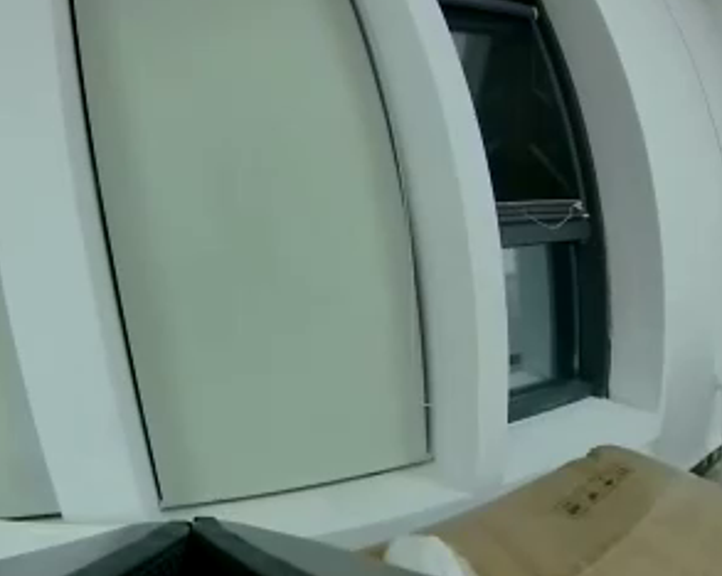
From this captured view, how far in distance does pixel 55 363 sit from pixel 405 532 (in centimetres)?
90.9

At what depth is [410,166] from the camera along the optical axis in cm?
101.9

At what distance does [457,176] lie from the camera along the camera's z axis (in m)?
0.890

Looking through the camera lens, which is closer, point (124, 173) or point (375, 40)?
point (124, 173)

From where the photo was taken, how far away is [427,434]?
3.573ft

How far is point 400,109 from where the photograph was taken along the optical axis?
3.276 feet

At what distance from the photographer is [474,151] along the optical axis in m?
0.906

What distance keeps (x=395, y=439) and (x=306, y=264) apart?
0.548 m

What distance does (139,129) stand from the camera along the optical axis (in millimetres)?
789

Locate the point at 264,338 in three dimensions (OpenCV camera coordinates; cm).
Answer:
(-23.1, 12.5, 90.7)

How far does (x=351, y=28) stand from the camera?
101.5 cm

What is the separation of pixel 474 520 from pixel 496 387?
1.098 feet

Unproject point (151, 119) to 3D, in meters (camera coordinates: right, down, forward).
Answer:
(-0.482, -0.446, 0.801)

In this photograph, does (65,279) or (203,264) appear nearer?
(65,279)

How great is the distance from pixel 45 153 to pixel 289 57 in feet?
2.207

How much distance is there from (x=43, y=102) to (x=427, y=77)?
867mm

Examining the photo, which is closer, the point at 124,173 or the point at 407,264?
the point at 124,173

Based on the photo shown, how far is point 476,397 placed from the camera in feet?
3.012

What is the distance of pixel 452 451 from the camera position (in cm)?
99.5

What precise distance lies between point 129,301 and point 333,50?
876mm

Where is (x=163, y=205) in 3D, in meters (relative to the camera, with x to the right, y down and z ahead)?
(-0.457, -0.215, 0.812)
